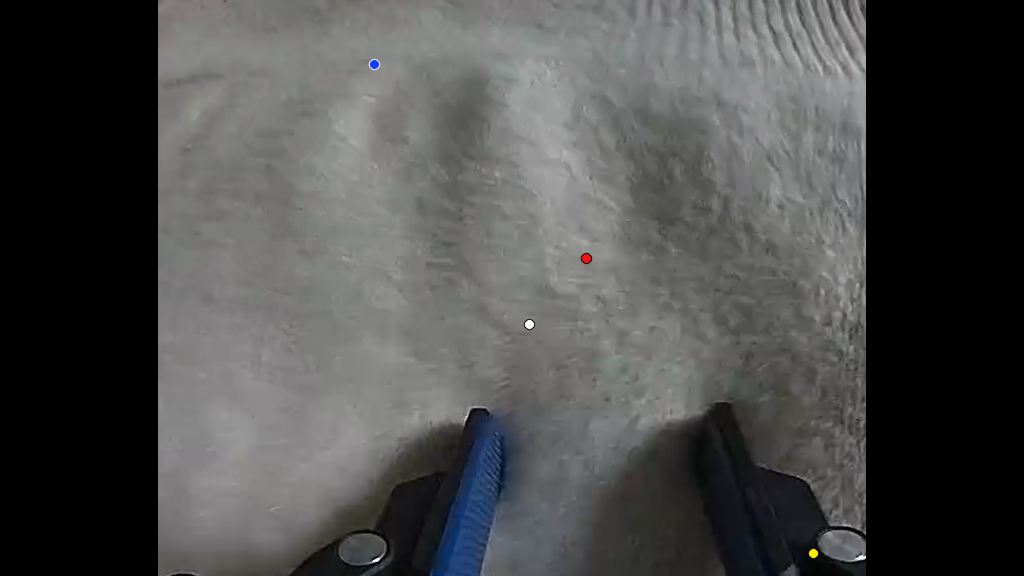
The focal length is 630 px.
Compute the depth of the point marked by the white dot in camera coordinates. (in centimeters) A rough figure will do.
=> 14 centimetres
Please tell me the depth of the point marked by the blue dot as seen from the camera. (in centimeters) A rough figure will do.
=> 22 centimetres
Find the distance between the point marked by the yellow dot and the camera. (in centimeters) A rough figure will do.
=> 7 centimetres
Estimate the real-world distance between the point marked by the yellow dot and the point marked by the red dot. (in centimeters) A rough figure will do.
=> 9 centimetres
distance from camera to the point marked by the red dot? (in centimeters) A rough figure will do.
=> 15 centimetres
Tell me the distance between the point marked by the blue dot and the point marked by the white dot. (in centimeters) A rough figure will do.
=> 13 centimetres
